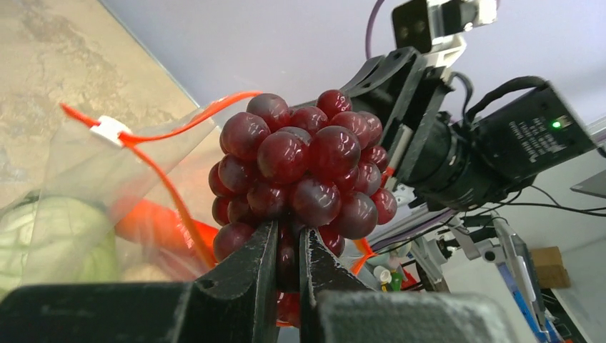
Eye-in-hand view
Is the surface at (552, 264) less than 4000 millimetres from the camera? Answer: Yes
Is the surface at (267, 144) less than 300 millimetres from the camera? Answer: Yes
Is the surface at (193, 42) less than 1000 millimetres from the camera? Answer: Yes
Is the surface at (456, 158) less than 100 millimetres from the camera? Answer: No
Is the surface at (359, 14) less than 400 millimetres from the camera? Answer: No
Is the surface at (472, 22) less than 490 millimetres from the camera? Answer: Yes
